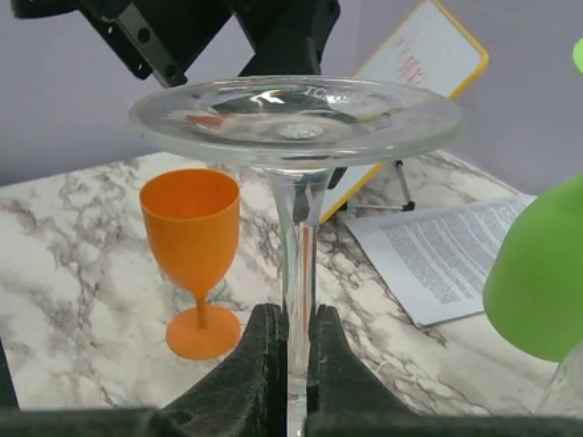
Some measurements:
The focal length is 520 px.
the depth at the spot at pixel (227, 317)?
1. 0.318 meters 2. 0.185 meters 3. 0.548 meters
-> 3. 0.548 meters
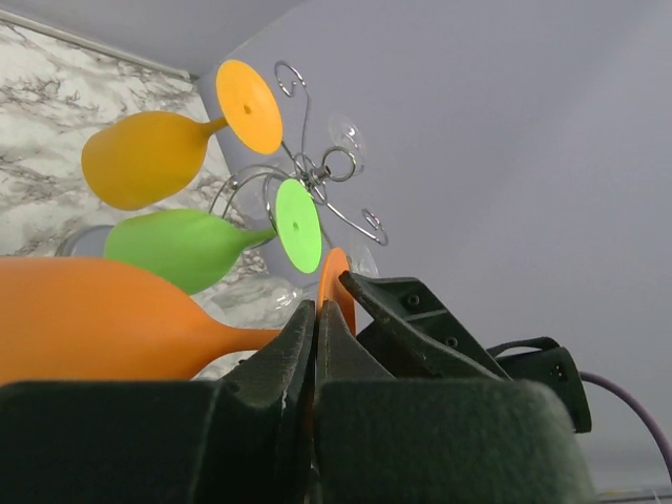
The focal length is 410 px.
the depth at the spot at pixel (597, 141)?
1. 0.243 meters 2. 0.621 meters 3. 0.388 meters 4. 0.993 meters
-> 2. 0.621 meters
